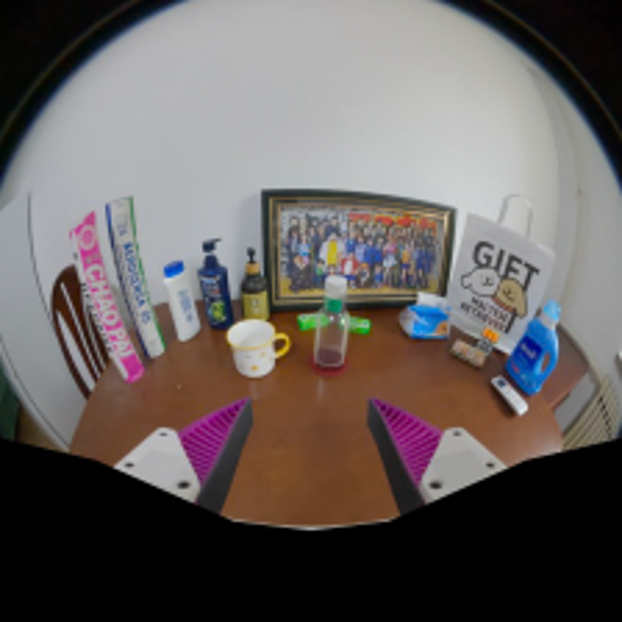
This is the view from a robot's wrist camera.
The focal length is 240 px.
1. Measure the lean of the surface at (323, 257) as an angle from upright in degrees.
11 degrees.
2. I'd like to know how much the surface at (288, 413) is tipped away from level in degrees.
0 degrees.
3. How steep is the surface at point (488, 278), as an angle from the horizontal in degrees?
87 degrees.
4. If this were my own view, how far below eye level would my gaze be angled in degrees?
32 degrees.
